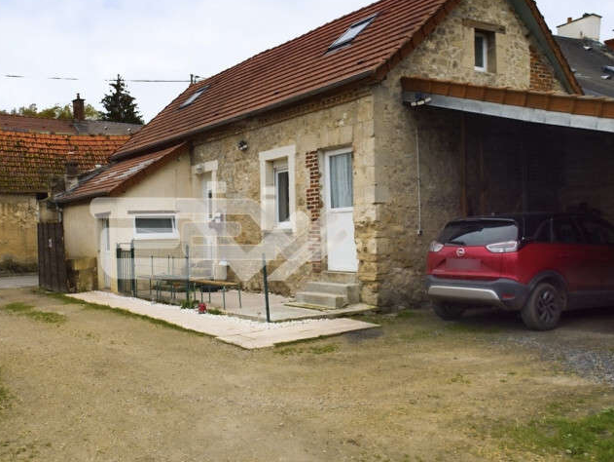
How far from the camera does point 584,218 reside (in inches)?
360

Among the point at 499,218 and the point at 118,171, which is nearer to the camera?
the point at 499,218

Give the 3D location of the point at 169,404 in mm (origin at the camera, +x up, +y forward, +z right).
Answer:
(-1543, 5569, -1228)

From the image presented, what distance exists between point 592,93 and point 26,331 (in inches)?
581

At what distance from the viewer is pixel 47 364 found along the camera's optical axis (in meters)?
7.11

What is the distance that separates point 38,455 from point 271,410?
6.28ft

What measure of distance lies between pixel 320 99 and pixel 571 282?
5.19m

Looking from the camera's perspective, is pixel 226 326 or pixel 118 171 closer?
pixel 226 326

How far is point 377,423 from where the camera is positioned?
5.03 meters

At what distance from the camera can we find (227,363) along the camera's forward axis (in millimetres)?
7163

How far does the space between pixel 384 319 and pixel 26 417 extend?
19.2 ft

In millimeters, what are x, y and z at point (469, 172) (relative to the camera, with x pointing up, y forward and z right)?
(1059, 11531, 2901)

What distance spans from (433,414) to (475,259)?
3599 millimetres

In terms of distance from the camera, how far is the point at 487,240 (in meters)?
8.39

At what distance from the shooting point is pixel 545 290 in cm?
851

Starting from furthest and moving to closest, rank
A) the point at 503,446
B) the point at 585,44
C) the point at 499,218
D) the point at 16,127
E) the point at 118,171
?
the point at 16,127 → the point at 585,44 → the point at 118,171 → the point at 499,218 → the point at 503,446

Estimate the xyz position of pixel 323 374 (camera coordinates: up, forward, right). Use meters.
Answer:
(-1.49, 6.60, 0.17)

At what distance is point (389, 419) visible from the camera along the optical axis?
5.12m

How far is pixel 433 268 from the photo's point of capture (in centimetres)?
901

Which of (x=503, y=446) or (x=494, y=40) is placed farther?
(x=494, y=40)

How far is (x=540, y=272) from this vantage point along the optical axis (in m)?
8.33

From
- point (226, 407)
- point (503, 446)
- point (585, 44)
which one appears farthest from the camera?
point (585, 44)

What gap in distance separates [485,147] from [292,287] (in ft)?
14.4
